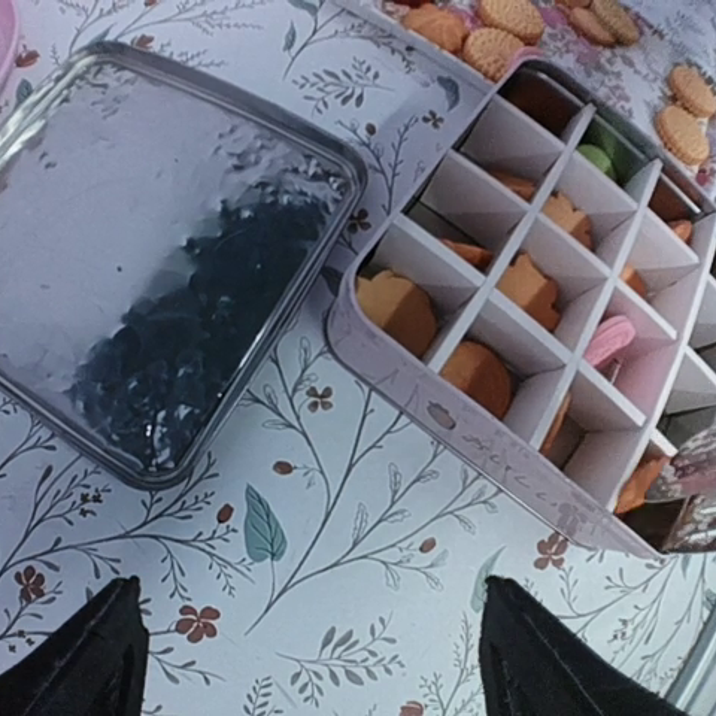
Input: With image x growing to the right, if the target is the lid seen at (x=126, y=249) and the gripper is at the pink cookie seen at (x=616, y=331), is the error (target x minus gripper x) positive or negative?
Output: negative
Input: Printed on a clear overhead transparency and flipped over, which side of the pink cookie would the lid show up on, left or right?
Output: right
